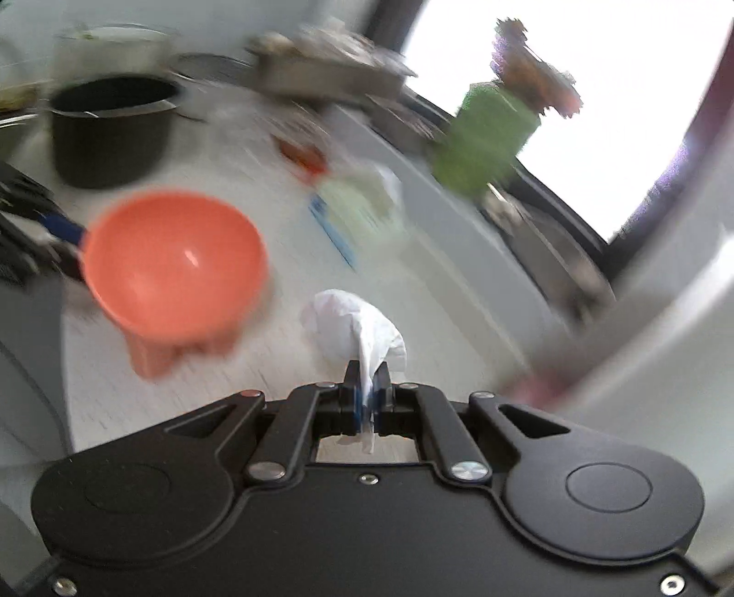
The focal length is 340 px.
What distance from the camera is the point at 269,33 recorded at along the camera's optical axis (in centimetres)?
62.3

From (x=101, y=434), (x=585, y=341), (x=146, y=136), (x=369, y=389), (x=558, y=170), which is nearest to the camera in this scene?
(x=369, y=389)

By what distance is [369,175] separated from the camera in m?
0.370

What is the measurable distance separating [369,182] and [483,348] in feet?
0.759

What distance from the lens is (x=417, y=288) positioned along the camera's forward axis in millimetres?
427

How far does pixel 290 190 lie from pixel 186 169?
0.160m

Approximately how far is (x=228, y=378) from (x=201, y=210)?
13.6 cm

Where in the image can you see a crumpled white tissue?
[363, 329]

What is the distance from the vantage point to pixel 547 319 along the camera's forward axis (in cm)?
32.1

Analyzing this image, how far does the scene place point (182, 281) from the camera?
0.246 meters

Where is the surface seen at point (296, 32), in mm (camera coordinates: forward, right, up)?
(645, -182, 653)

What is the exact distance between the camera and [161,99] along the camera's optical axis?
1.233 feet

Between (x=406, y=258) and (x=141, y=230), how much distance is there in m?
0.319

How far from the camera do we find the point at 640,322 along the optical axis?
0.668ft

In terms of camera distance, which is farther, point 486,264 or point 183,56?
point 183,56

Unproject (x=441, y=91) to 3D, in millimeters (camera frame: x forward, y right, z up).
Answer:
(611, 149, 428)

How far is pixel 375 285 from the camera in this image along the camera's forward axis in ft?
1.303

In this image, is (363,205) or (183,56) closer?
(363,205)
